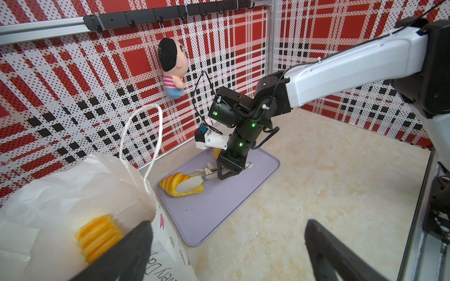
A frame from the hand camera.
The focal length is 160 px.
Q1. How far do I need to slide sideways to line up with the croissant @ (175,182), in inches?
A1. About 6.2 in left.

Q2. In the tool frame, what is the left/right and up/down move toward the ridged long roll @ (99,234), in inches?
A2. It's 9.5 in left and 7.8 in down.

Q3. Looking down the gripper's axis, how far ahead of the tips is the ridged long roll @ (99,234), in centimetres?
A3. 12.7 cm or so.

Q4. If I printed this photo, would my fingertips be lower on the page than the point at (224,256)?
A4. No.

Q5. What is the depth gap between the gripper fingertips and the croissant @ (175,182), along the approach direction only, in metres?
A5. 0.314 m or so.

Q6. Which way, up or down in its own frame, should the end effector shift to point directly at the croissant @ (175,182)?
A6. You'd move down.

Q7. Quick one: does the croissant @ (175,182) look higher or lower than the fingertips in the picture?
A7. In the picture, the croissant @ (175,182) appears higher than the fingertips.

